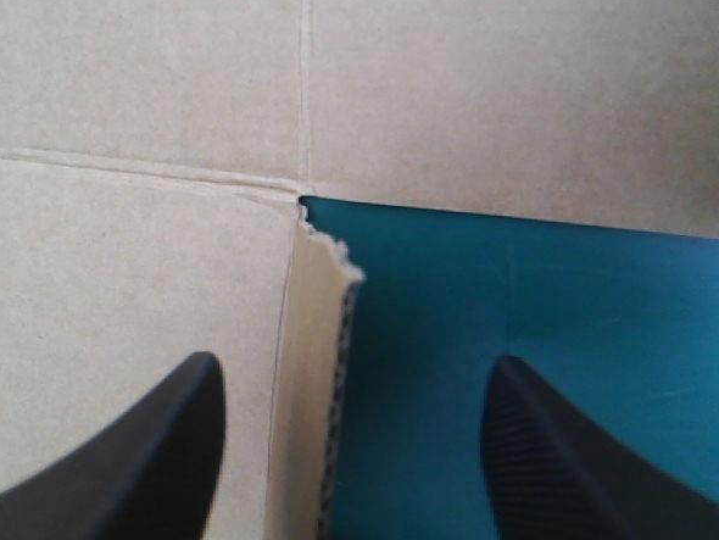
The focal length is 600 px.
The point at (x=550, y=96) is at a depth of 0.13 metres.
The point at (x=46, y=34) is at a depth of 0.16 metres.
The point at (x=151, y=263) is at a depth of 0.17 metres.
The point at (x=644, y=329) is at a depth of 0.14 metres.
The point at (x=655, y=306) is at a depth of 0.14 metres.
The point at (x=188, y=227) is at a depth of 0.17 metres.
